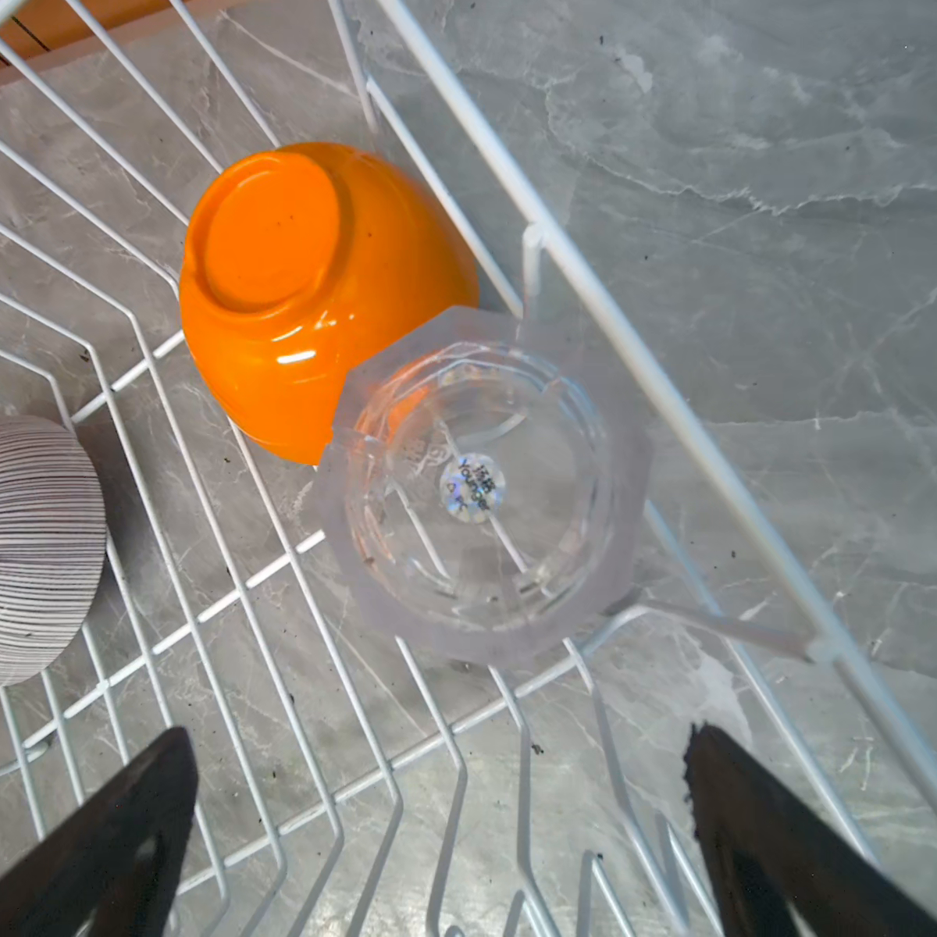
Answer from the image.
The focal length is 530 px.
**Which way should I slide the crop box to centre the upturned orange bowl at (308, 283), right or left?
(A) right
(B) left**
B

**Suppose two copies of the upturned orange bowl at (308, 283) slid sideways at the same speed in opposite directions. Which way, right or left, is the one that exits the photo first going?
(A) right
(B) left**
B

